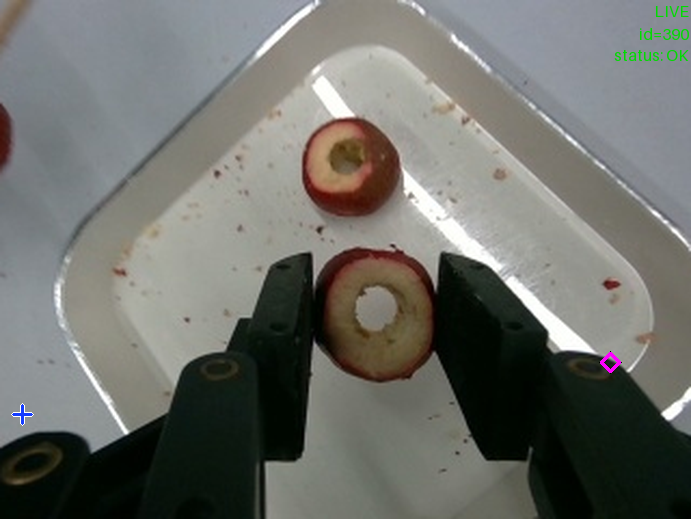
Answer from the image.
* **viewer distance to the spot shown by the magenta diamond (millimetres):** 69
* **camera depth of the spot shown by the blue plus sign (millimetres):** 170
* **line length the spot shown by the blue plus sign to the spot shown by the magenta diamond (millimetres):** 192
